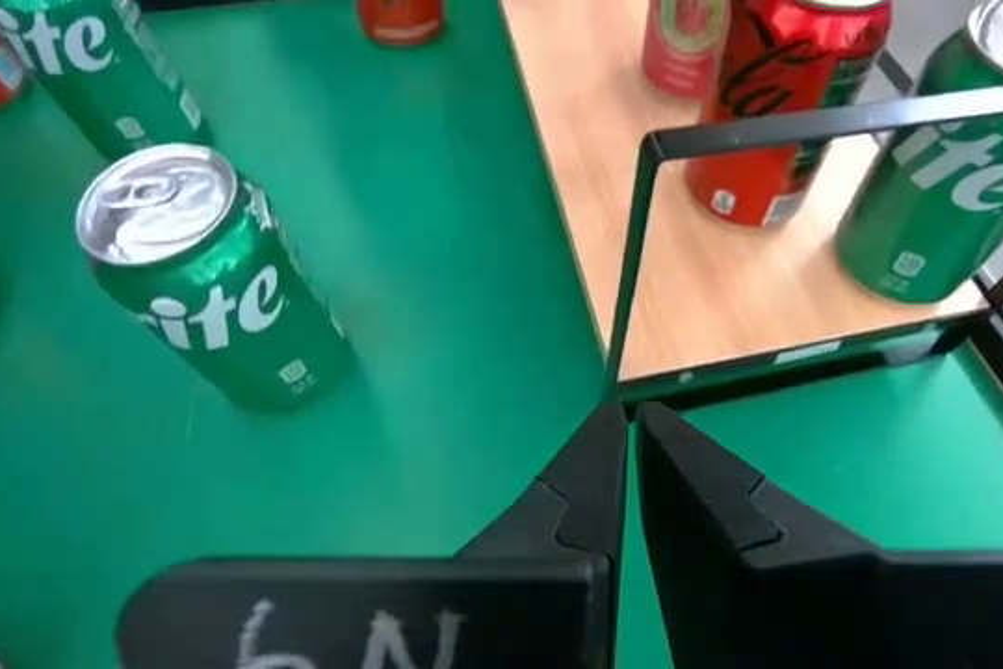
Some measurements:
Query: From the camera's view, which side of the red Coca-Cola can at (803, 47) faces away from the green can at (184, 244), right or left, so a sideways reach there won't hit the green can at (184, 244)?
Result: Right
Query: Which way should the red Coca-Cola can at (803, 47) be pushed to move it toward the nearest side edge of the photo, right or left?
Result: Right
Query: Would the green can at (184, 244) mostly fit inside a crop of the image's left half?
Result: Yes
